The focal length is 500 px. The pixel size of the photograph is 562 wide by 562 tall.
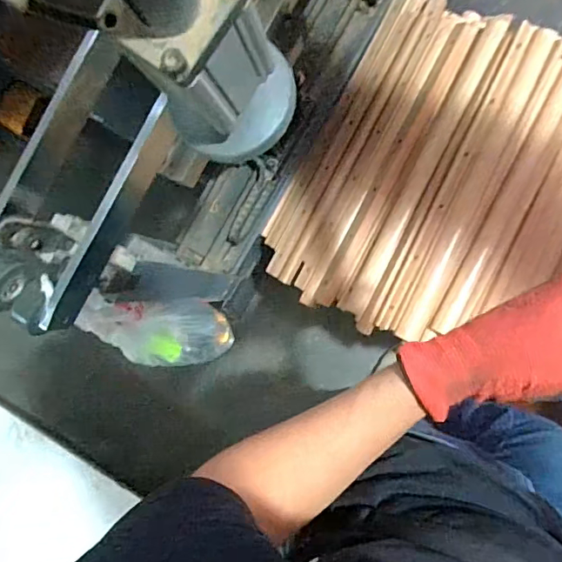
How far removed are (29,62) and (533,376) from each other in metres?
1.32

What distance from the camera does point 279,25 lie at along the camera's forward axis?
0.61m

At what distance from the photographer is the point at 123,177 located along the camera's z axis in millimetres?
470

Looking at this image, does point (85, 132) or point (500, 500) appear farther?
point (85, 132)

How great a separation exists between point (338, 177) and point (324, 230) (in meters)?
0.10

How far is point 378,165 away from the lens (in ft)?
2.96

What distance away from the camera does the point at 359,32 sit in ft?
3.00

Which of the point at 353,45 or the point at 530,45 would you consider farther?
the point at 353,45

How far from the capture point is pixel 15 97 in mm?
1292

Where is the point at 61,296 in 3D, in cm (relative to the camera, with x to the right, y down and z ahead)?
(-21.2, 1.5, 47.9)

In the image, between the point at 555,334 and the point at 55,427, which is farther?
the point at 55,427

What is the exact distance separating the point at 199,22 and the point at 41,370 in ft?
4.20

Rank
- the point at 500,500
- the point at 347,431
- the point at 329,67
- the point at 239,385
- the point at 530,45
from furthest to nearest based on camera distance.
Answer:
1. the point at 239,385
2. the point at 329,67
3. the point at 530,45
4. the point at 500,500
5. the point at 347,431

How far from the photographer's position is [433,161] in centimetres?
84.8

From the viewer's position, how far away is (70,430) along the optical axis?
1.30 m

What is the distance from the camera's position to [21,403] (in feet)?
4.40

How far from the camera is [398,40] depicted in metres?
0.92

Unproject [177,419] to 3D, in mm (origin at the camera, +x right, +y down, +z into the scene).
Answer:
(-292, 393, 1401)

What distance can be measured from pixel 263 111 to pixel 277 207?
0.59 metres

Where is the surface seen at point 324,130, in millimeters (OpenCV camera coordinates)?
(83, -286, 939)

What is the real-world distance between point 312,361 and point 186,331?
2.105 ft

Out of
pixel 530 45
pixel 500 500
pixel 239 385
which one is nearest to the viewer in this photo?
pixel 500 500

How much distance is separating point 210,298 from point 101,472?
0.75 meters
